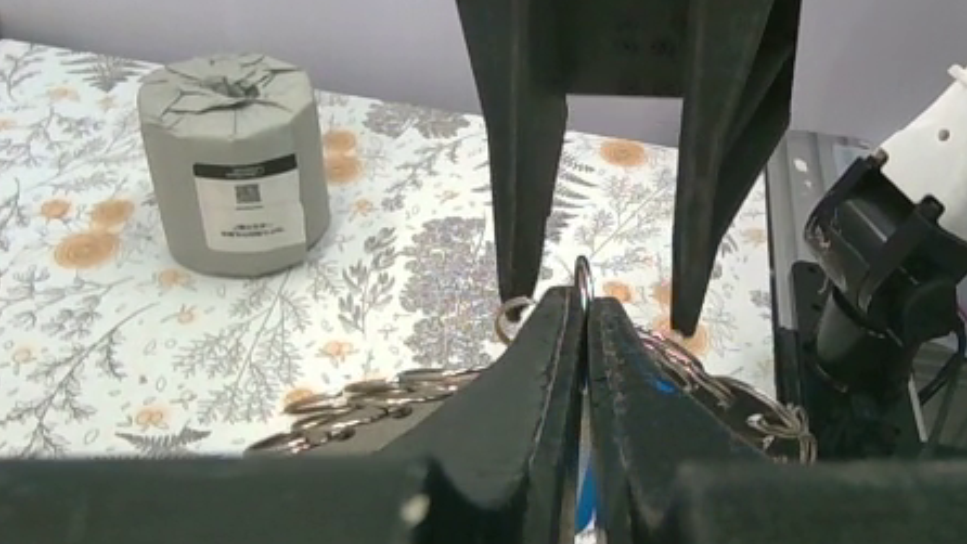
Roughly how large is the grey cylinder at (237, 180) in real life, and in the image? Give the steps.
Real size ≈ 14.5 cm
Edges: (220, 57), (251, 273)
Size in pixels = √((251 - 220)² + (273 - 57)²) = 218 px
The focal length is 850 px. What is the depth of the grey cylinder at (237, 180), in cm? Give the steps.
Depth = focal length × real size / size in pixels = 850 × 14.5 / 218 = 56.5 cm
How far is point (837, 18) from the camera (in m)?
0.727
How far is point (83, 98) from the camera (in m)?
0.715
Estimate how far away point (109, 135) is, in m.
0.678
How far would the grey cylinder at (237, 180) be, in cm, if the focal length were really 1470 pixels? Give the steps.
Depth = focal length × real size / size in pixels = 1470 × 14.5 / 218 = 97.8 cm
